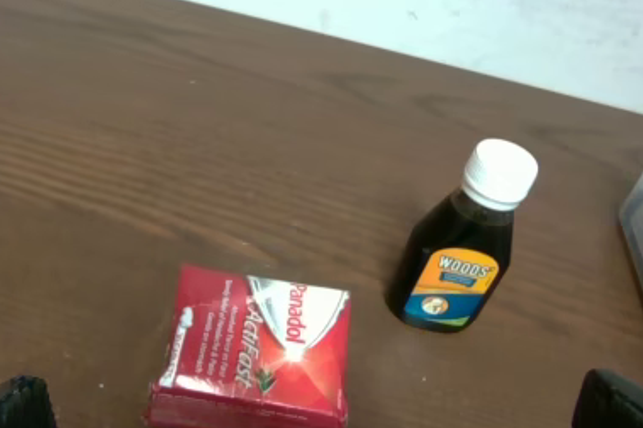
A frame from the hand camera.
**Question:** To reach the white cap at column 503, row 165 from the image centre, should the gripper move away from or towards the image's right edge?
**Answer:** Towards.

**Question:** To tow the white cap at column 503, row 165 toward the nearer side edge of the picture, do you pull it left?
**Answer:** No.

